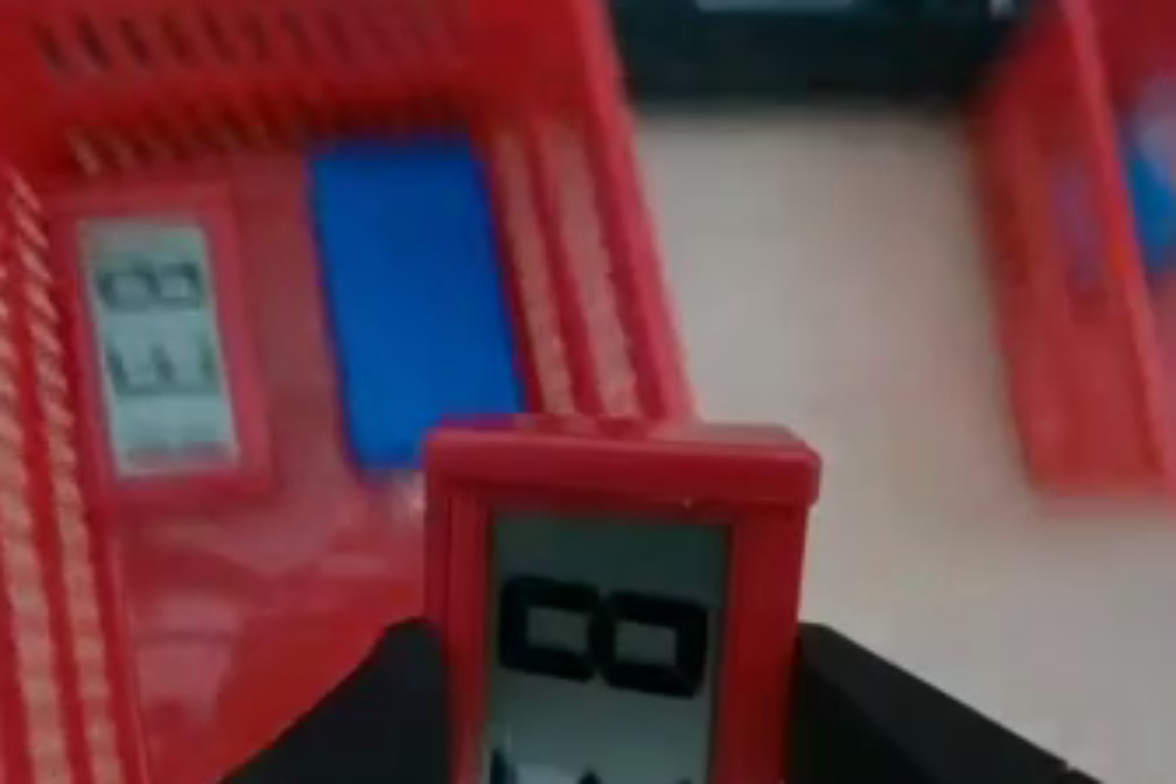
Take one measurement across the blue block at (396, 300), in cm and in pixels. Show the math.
Actual size ≈ 3.4 cm
Endpoints: (331, 310), (501, 284)
Size in the image = √((501 − 331)² + (310 − 284)²) = 172 px
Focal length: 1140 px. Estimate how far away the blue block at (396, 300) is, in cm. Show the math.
Depth = focal length × actual size ÷ size in the image = 1140 × 3.4 ÷ 172 = 22.5 cm
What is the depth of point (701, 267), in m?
0.249
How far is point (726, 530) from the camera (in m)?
0.099
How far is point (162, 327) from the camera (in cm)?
21.8
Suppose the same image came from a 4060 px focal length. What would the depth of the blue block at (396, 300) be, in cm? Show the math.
Depth = focal length × actual size ÷ size in the image = 4060 × 3.4 ÷ 172 = 80.3 cm
